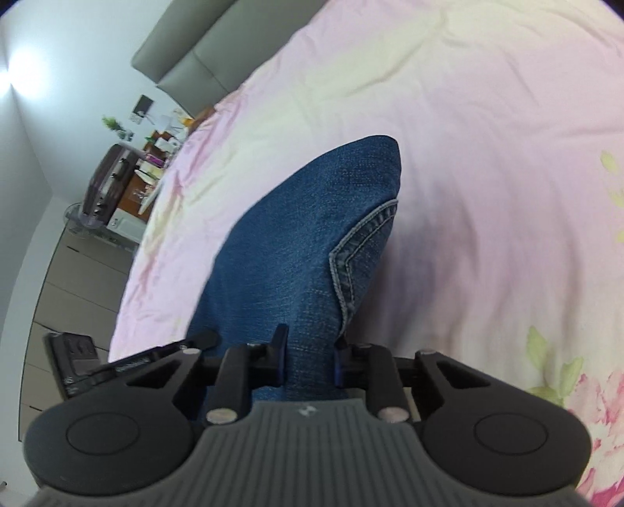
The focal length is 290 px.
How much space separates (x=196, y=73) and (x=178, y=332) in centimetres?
103.0

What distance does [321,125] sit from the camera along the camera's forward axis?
40.2 centimetres

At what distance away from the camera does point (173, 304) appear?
53.1 cm

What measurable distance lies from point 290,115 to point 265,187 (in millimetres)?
156

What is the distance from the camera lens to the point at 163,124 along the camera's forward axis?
4.312 feet

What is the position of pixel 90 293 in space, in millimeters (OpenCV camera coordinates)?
(-2171, 314, 2198)

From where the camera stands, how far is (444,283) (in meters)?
0.20

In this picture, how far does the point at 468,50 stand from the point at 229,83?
955mm

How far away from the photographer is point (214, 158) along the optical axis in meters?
0.68

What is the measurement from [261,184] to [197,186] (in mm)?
321

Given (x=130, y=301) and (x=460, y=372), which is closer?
(x=460, y=372)

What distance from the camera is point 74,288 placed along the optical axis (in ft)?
6.79

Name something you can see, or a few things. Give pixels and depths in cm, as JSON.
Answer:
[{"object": "sheet", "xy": [488, 176], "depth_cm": 21.0}, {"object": "dark case", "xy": [113, 183], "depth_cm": 143.4}]

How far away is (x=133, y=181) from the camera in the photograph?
1.52m

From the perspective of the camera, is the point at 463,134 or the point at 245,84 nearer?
the point at 463,134

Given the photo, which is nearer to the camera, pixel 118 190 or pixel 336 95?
pixel 336 95

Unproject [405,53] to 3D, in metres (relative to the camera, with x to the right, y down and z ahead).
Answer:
(0.134, -0.305, 0.331)

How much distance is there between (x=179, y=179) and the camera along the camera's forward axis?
823 mm
